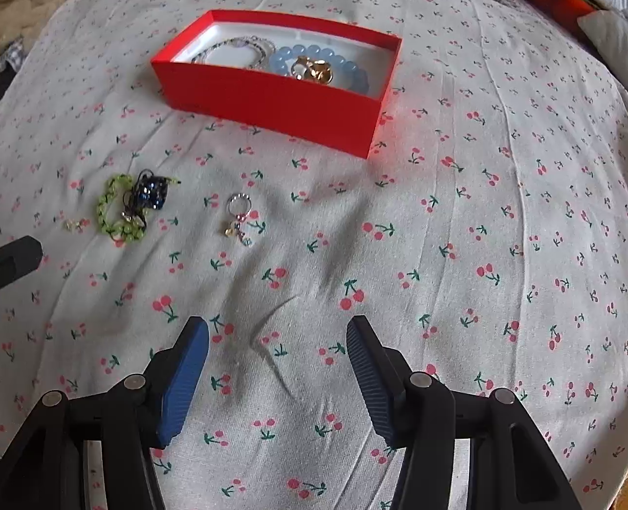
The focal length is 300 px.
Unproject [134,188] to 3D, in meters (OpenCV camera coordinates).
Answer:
(-0.120, -0.045, 0.173)

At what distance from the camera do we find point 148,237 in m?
0.176

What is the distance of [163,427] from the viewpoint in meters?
0.061

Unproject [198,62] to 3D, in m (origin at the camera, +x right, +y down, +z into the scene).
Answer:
(-0.092, -0.162, 0.200)

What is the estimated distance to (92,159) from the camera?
7.58 inches

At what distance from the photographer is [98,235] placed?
173 millimetres

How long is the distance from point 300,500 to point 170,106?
305 mm

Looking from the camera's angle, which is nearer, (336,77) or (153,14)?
(336,77)

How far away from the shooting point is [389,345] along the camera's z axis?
0.153 m

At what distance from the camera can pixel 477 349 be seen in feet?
0.502

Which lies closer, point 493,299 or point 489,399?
point 489,399

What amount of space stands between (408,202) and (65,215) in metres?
0.257

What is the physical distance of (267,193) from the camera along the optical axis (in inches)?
7.43

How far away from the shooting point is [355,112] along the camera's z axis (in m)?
0.171

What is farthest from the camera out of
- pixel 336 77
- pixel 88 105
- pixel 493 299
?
pixel 88 105

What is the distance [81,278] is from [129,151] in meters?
0.109

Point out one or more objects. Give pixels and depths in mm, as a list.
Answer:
- red box (273, 99): 184 mm

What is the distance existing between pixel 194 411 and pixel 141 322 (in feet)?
0.199
